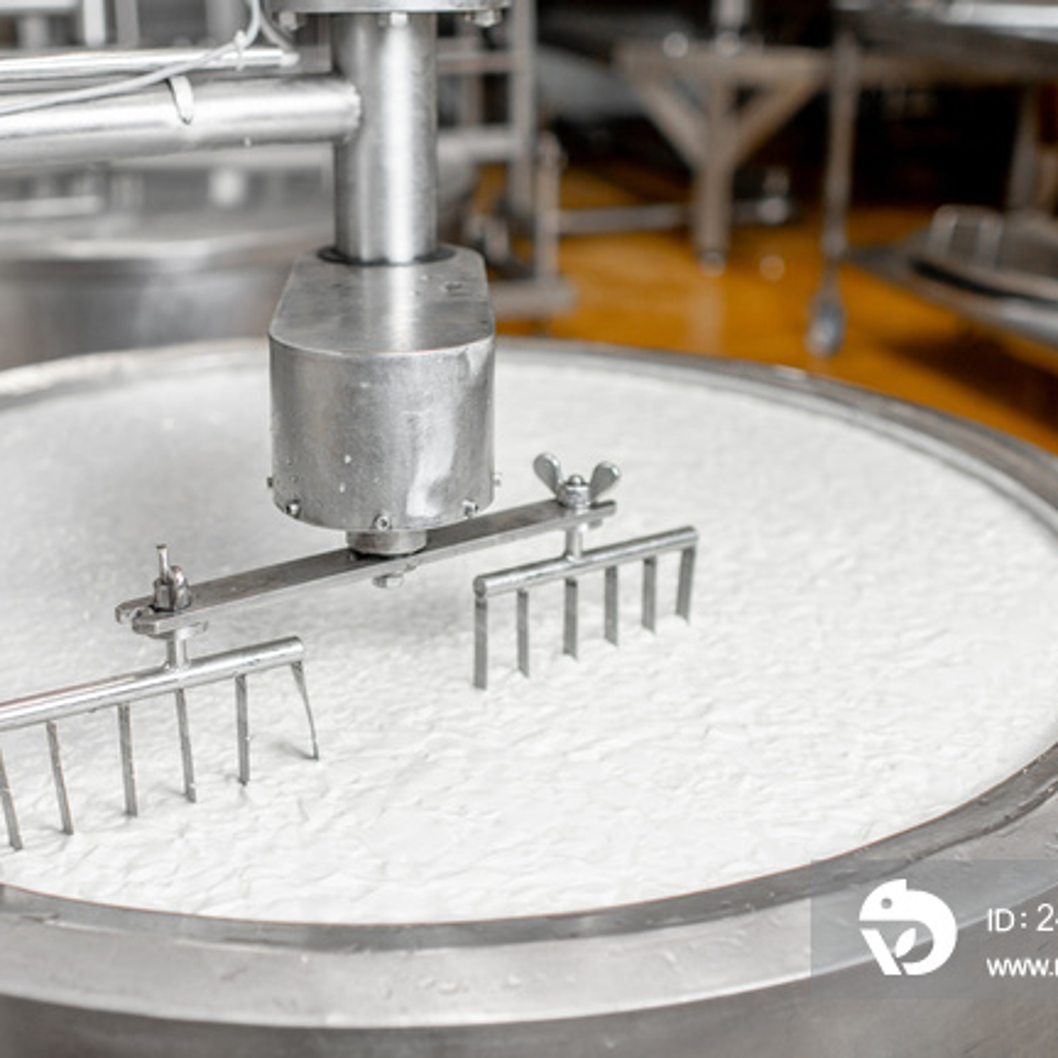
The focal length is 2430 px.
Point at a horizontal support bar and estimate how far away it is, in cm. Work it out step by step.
Pixel: (356, 564)
Endpoints: (121, 618), (611, 505)
Size in the image = sqrt((611 - 121)**2 + (618 - 505)**2) = 503 px
Actual size ~ 32.7 cm
Depth = focal length * actual size / size in the image = 2430 * 32.7 / 503 = 158.0 cm
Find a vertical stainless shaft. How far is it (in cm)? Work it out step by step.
Pixel: (388, 138)
Endpoints: (385, 263), (388, 13)
Size in the image = sqrt((388 - 385)**2 + (263 - 13)**2) = 250 px
Actual size ~ 16.4 cm
Depth = focal length * actual size / size in the image = 2430 * 16.4 / 250 = 159.4 cm
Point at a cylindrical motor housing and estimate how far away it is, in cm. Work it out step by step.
Pixel: (383, 397)
Endpoints: (375, 552), (388, 265)
Size in the image = sqrt((388 - 375)**2 + (552 - 265)**2) = 287 px
Actual size ~ 17.8 cm
Depth = focal length * actual size / size in the image = 2430 * 17.8 / 287 = 150.7 cm
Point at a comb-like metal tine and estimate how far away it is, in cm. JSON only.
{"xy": [123, 701], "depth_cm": 148.6}
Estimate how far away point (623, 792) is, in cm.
152.4
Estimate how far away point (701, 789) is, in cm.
152.6
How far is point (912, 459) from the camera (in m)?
2.05
